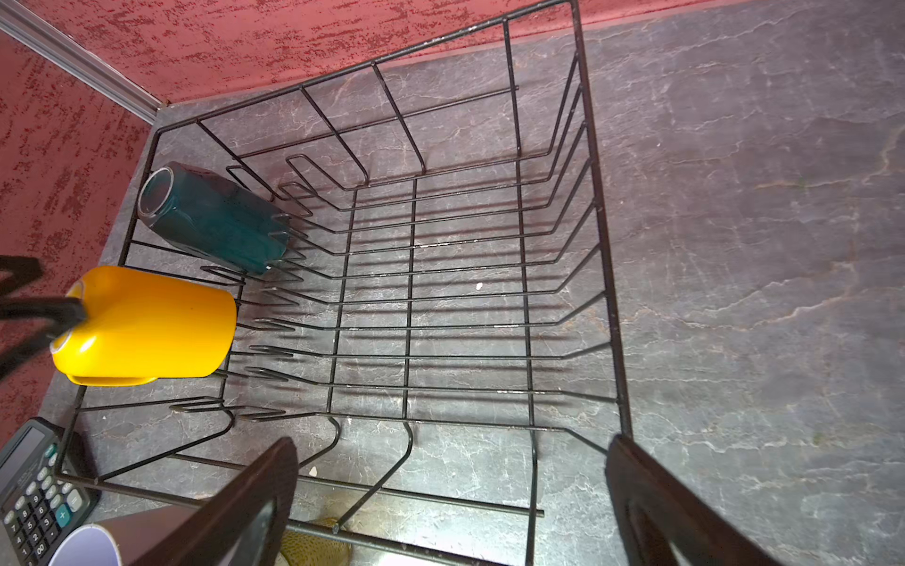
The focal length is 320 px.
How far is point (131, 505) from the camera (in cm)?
37.9
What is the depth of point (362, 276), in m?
0.34
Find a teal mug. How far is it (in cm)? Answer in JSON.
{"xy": [215, 215], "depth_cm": 29.9}
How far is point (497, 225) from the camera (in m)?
0.33
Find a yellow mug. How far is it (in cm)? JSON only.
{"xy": [147, 324], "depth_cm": 24.8}
